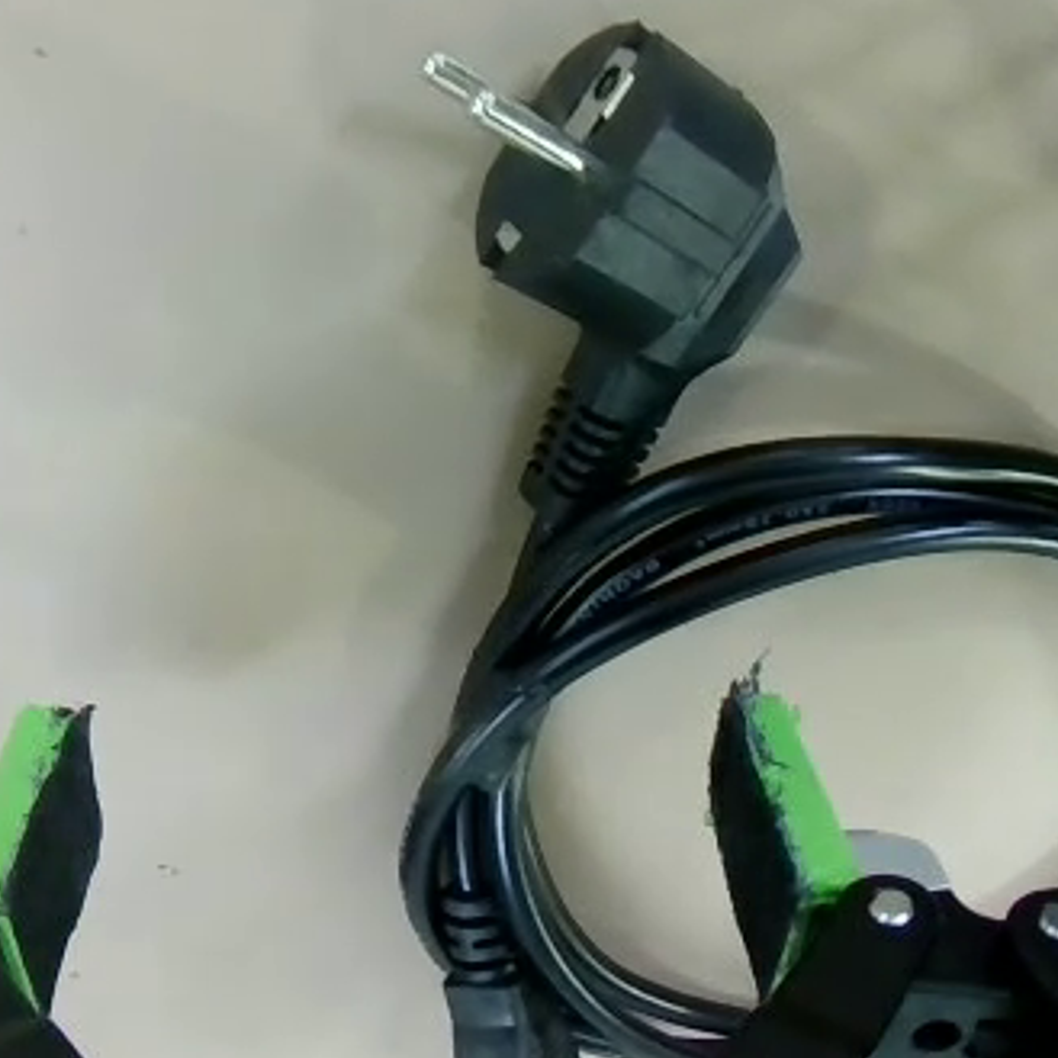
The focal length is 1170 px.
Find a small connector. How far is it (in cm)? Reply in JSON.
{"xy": [631, 200], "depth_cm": 13.1}
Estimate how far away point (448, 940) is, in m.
0.184
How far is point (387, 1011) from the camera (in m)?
0.203
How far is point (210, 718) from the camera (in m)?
0.185
